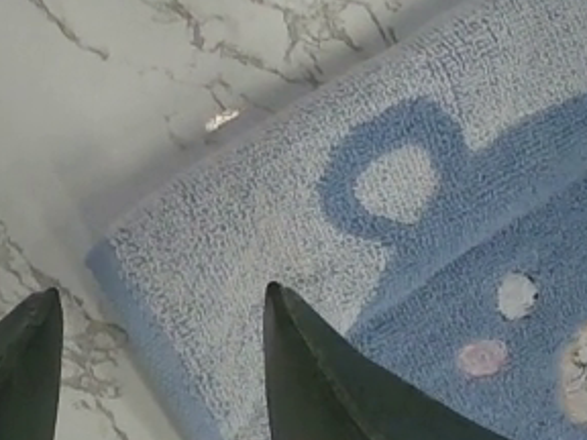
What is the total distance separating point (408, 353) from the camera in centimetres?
22.5

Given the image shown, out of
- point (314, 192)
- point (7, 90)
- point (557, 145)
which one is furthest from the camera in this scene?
point (557, 145)

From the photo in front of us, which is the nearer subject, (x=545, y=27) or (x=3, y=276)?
(x=3, y=276)

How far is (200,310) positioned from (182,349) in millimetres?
11

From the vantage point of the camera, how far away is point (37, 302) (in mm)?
128

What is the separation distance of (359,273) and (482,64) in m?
0.058

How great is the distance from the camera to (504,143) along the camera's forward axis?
20.6 centimetres

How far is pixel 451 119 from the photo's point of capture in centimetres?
19.8

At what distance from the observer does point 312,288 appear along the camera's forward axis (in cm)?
20.1

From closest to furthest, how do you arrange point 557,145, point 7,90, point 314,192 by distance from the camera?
point 7,90
point 314,192
point 557,145

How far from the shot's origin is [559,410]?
25.0 cm

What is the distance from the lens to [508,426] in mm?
244

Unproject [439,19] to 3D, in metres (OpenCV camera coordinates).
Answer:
(0.034, -0.049, 0.200)

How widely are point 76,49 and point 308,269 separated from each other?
0.251ft

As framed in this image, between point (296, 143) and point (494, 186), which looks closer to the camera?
point (296, 143)

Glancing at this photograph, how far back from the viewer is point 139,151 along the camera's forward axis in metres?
0.186

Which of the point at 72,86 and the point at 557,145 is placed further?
the point at 557,145

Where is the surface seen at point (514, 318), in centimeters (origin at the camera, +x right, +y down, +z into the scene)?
(6.1, 2.8, 23.7)

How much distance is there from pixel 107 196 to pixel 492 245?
0.107 meters

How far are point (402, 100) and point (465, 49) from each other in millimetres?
21

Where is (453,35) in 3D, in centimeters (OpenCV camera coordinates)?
(3.7, -4.4, 19.7)

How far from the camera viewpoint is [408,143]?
19.6 centimetres

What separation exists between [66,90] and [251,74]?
45mm
